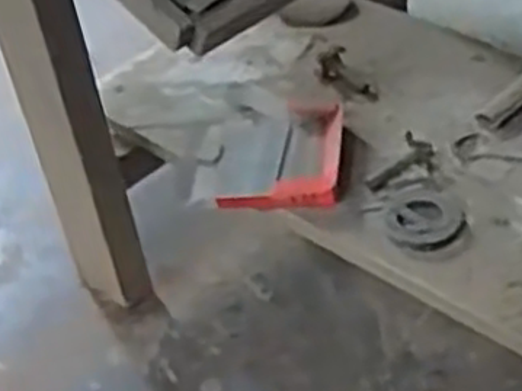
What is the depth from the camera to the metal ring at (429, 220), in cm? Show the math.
Opposite edges: (383, 220), (466, 220)
True span across the view ~ 6.9 cm
Apparent span = 466 - 383 = 83 px
Focal length ~ 930 px
Depth = focal length * true span / apparent span = 930 * 6.9 / 83 = 77.3 cm
